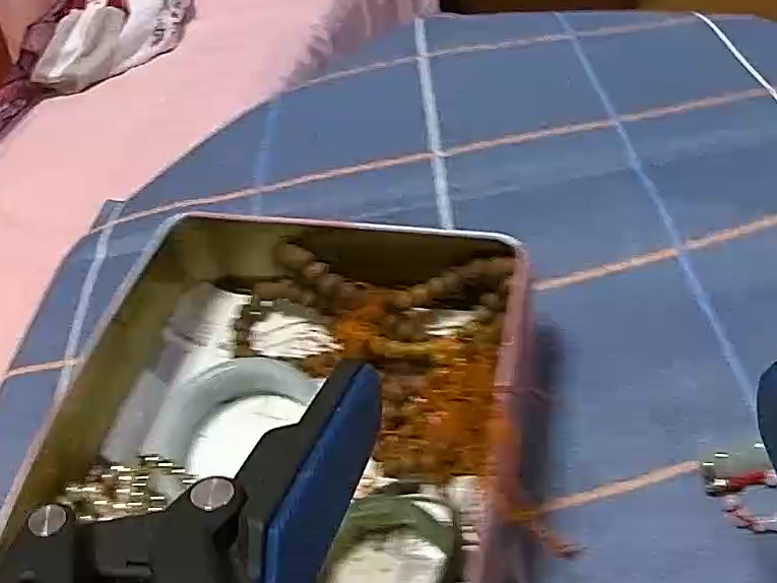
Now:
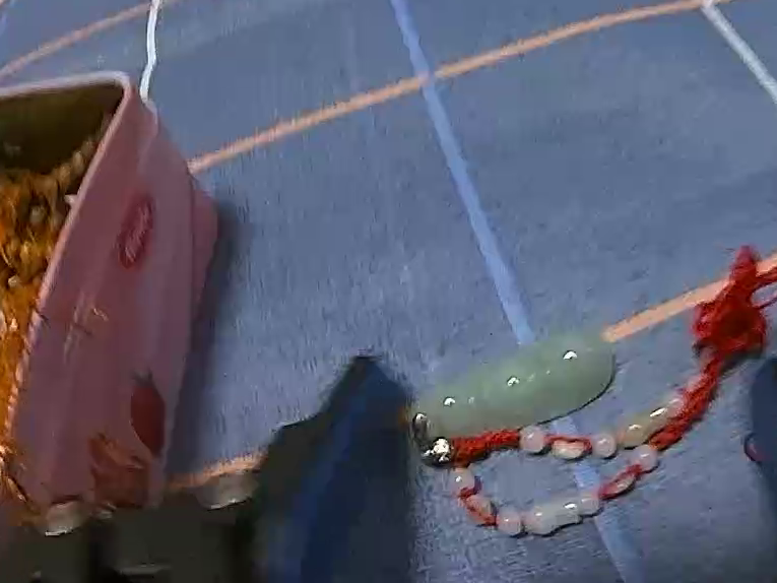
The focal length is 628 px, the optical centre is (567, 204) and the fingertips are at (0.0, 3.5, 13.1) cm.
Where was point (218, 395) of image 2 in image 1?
[561, 451]
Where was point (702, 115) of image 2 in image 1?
out of view
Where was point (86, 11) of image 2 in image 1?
[365, 148]
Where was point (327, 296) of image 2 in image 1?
[632, 391]
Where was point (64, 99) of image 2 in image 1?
[443, 241]
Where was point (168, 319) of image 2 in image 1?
[528, 401]
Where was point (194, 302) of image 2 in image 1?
[536, 391]
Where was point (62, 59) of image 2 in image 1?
[353, 184]
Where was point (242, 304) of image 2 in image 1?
[569, 394]
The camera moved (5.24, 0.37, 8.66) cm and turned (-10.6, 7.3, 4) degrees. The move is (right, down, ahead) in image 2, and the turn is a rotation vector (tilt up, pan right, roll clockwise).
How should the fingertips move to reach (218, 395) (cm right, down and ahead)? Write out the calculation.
Same point in image 1: (561, 451)
Lens distortion: too large to triangulate
Depth ~ 11.8 cm
Right of the camera ~ -7.7 cm
Down from the camera ~ 4.2 cm
Offset = (right, down, depth) - fingertips = (-7.7, 4.2, 11.8) - (0.0, 3.5, 13.1) = (-7.7, 0.7, -1.3) cm
Between the fingers? no
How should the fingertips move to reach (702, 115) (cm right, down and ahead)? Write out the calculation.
Same point in image 1: out of view, so can't triangulate
Depth ~ 16.5 cm
Right of the camera = (x - centre x) * depth / focal length = (702 - 567) * 16.5 / 628 = 3.5 cm
Down from the camera = (y - centre y) * depth / focal length = (115 - 204) * 16.5 / 628 = -2.3 cm
Offset = (right, down, depth) - fingertips = (3.5, -2.3, 16.5) - (0.0, 3.5, 13.1) = (3.5, -5.8, 3.4) cm
Between the fingers? no
